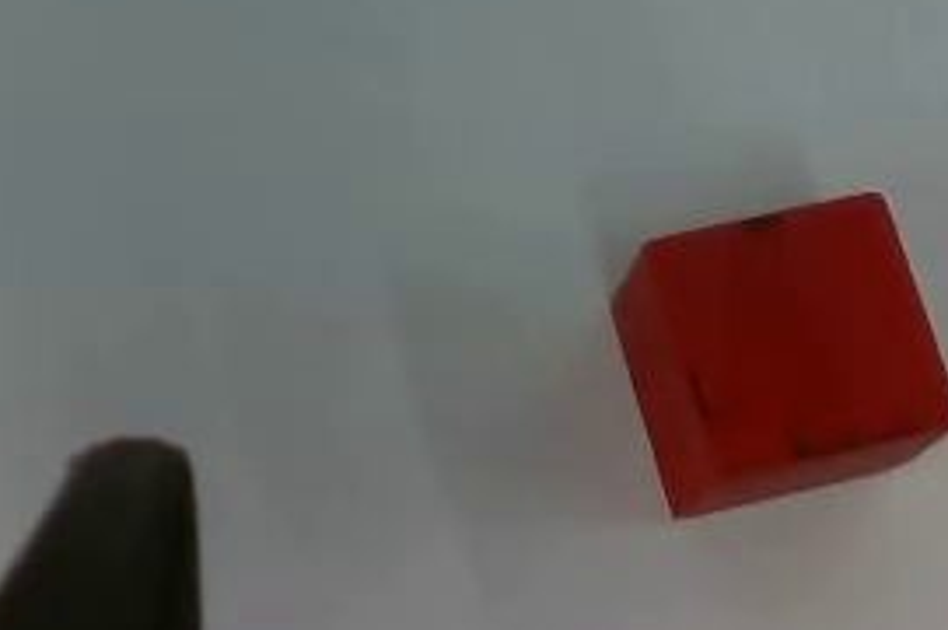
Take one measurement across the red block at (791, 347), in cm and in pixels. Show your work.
True size ≈ 6.0 cm
Edge pixels: (639, 391), (922, 310)
Size in pixels = √((922 − 639)² + (391 − 310)²) = 294 px
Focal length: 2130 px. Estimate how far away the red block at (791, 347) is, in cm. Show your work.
Distance from the camera = focal length × true size / size in pixels = 2130 × 6.0 / 294 = 43.5 cm
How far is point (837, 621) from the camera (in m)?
0.442
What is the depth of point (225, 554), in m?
0.448
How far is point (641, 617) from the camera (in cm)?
44.2
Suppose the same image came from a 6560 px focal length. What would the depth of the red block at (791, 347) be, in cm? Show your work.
Distance from the camera = focal length × true size / size in pixels = 6560 × 6.0 / 294 = 133.9 cm
